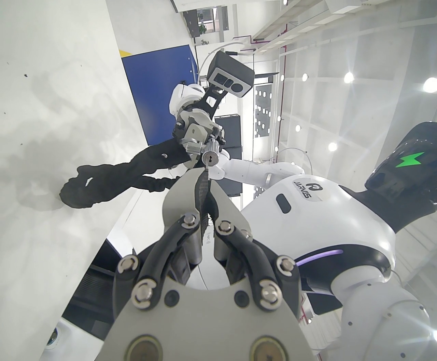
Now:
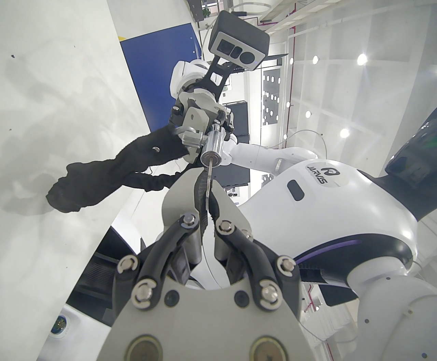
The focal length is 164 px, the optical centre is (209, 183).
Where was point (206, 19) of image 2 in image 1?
[202, 35]
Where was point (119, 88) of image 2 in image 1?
[120, 103]
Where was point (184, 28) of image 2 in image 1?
[182, 49]
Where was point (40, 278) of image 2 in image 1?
[43, 285]
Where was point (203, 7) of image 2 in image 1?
[199, 23]
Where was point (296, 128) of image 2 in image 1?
[286, 141]
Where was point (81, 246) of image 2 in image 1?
[81, 255]
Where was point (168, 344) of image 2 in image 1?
on the gripper
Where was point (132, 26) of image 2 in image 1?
[131, 40]
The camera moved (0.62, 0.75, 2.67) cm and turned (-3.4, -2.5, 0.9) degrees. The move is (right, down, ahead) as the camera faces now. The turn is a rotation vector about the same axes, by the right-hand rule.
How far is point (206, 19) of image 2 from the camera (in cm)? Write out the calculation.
Same point in image 1: (202, 35)
Lens distortion: too large to triangulate
Depth ≈ 509.1 cm
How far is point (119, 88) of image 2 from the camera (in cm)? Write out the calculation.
Same point in image 1: (120, 103)
Lens distortion: small
Without the rotation = (120, 103) rotated by (3.4, 2.5, -0.9) degrees = (125, 94)
Disparity in x = 125 − 119 = 6 px, too small to triangulate
Depth ≈ 45.4 cm
